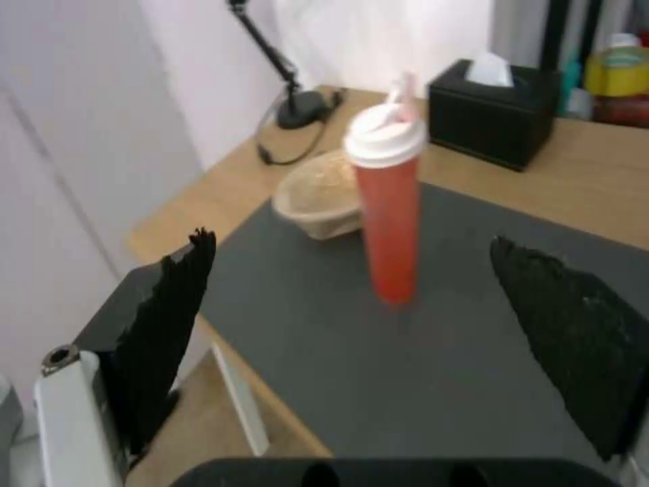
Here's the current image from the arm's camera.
How far would I have to move to get from the surface at (260, 62) to the surface at (192, 222) in a straight line? In centimeters, please. I get 71.3 cm.
How far would I have to move to get from the surface at (404, 34) to the surface at (197, 388) in a straight line? In centimeters, please. I get 116.8 cm.
How far would I have to move to get from the surface at (191, 428) to the surface at (469, 267) in a straight line? In centimeters, please. I get 109.5 cm.
Is the surface at (404, 34) more in the foreground than the surface at (197, 388)? Reply YES or NO. YES
Which has the larger depth value, the surface at (415, 384) or the surface at (469, 267)? The surface at (469, 267), by depth.
